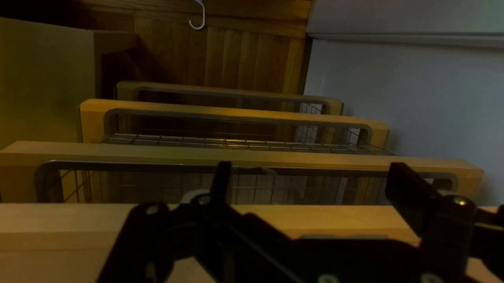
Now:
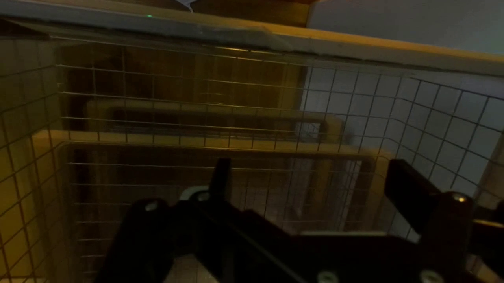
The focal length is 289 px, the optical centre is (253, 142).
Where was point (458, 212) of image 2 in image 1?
on the gripper
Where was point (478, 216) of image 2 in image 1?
on the gripper
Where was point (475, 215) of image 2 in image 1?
on the gripper
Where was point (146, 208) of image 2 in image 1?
on the gripper
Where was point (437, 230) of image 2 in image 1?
on the gripper
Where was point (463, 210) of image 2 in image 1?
on the gripper
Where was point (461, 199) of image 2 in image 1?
on the gripper
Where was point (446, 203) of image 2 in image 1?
on the gripper
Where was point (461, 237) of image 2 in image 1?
on the gripper
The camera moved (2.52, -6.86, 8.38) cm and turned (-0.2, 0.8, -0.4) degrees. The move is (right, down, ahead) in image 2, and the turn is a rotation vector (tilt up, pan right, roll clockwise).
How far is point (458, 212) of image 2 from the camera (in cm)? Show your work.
Match in image 1: it moves with the camera, so can't triangulate
Depth: about 10.7 cm
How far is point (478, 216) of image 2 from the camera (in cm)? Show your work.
Match in image 1: it moves with the camera, so can't triangulate
Depth: about 11.3 cm
